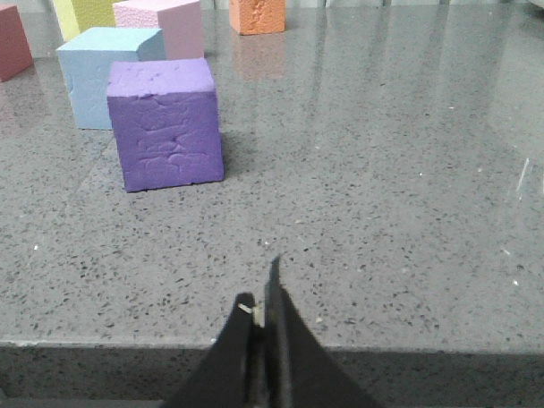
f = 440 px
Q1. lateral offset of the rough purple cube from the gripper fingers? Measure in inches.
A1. Left by 2.1 inches.

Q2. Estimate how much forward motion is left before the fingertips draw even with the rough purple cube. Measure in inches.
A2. 5.8 inches.

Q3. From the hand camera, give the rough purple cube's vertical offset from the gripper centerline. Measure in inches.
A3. Up by 1.1 inches.

